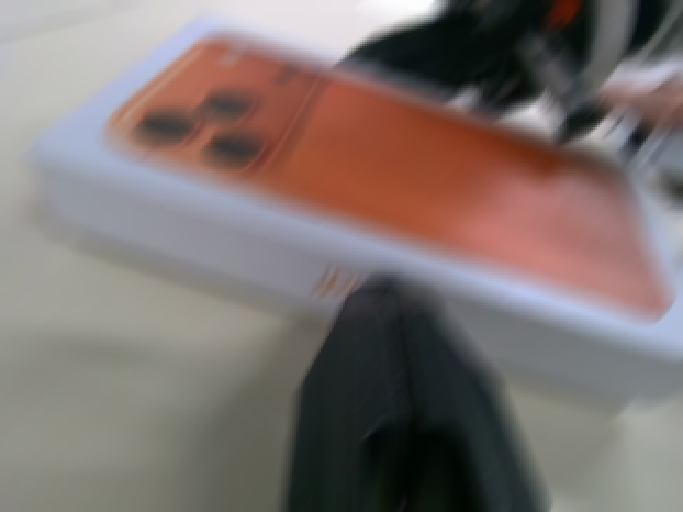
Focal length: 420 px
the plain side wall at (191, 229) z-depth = 0.10m
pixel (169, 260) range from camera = 0.12m
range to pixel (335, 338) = 0.07m
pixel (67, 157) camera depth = 0.10m
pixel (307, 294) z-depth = 0.11m
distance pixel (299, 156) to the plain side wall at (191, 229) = 0.04m
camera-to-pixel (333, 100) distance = 0.14m
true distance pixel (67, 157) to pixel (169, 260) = 0.04m
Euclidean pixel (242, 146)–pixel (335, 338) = 0.07m
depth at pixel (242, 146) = 0.11m
